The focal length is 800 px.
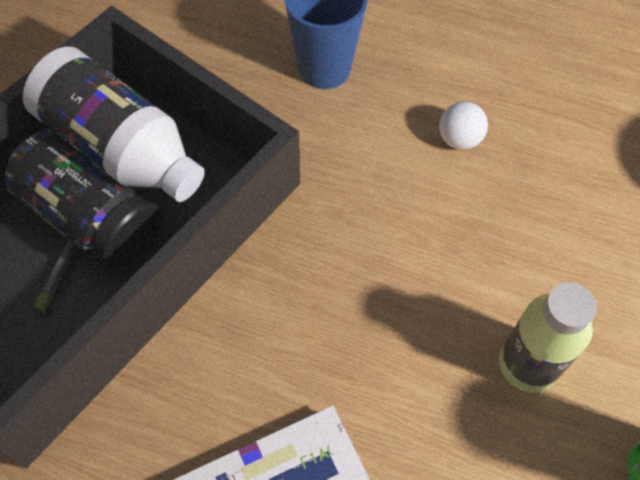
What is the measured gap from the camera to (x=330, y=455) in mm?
546

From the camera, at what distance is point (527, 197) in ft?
2.18

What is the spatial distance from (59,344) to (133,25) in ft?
0.85

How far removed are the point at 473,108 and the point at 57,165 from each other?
0.33m

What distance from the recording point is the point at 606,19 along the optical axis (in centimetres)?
75.7

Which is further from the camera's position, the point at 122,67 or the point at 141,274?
the point at 122,67

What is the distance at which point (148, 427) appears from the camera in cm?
57.2

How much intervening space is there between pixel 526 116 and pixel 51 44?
435mm

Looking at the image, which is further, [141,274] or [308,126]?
[308,126]

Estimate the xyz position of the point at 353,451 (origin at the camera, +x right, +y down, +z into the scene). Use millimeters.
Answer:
(23, 144, 548)

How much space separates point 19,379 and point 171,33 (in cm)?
34.3

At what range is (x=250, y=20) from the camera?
75.2cm

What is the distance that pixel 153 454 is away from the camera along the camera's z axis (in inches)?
22.17

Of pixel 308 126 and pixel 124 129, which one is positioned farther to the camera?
pixel 308 126

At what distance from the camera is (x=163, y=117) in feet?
1.89

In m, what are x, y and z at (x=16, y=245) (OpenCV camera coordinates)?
(-0.241, 0.004, 0.636)

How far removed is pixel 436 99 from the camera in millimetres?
711
